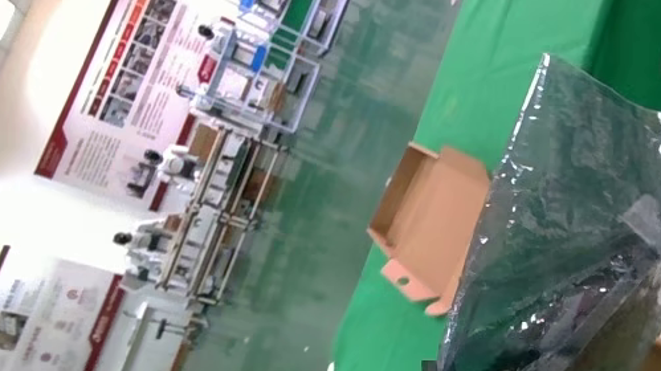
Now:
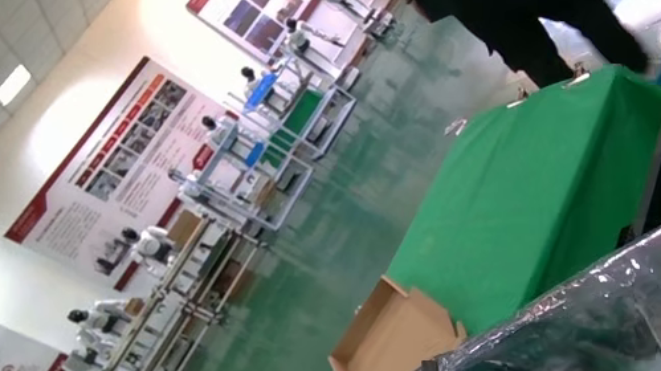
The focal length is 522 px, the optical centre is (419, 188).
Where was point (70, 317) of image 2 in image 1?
[116, 240]
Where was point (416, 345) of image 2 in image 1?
[453, 202]
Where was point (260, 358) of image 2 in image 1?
[299, 255]
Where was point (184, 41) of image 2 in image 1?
out of view
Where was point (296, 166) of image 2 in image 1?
[302, 65]
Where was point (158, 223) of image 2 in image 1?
[177, 141]
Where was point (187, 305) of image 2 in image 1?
[221, 216]
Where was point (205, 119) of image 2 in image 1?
[202, 29]
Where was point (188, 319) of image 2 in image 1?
[225, 229]
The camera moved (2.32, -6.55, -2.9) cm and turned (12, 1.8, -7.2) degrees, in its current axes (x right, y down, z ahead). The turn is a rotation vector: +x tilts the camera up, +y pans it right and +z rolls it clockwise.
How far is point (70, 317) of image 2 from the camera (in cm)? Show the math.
Same point in image 1: (116, 240)
Lens distortion: small
Without the rotation = (116, 240) rotated by (-12, -1.8, 7.2) degrees = (70, 314)
Shift in y = 314 - 317 = -3 px, too small to triangulate
Depth ≈ 641.9 cm
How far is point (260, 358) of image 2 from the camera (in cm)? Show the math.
Same point in image 1: (299, 255)
Lens distortion: small
Without the rotation = (299, 255) rotated by (-12, -1.8, 7.2) degrees = (260, 354)
Shift in y = 354 - 358 = -4 px, too small to triangulate
Depth ≈ 522.9 cm
